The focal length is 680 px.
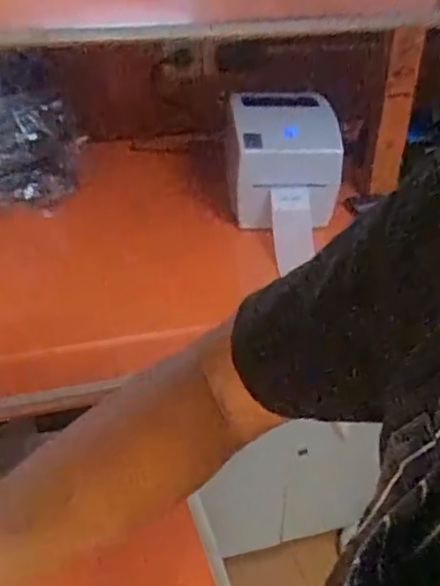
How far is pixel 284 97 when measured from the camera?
1.220 metres

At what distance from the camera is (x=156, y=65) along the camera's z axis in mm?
1317

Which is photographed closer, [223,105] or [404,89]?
[404,89]

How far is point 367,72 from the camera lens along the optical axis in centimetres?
144.7

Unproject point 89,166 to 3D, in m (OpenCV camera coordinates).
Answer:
(-0.240, -0.231, 1.280)

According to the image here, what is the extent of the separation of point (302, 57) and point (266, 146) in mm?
516

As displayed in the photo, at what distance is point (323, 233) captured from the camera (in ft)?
3.929

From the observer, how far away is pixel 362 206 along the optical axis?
4.103 feet

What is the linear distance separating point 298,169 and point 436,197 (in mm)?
335

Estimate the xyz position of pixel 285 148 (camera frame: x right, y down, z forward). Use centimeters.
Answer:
(10.7, -23.2, 112.5)

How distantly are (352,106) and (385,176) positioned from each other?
322 millimetres

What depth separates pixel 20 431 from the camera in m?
0.841

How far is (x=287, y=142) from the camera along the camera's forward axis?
45.19 inches

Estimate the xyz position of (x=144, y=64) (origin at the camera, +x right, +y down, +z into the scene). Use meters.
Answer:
(-0.139, -0.416, 1.292)

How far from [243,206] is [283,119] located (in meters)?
0.160

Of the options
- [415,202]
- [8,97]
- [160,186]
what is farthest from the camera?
[160,186]

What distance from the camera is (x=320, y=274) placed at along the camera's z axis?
1244 millimetres

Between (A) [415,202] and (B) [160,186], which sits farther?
(B) [160,186]

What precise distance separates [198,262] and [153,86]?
1.333 ft

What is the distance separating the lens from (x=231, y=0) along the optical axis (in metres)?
1.382

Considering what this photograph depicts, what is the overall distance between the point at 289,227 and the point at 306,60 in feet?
1.925

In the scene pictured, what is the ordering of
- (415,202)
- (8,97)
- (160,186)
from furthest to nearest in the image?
(160,186)
(415,202)
(8,97)
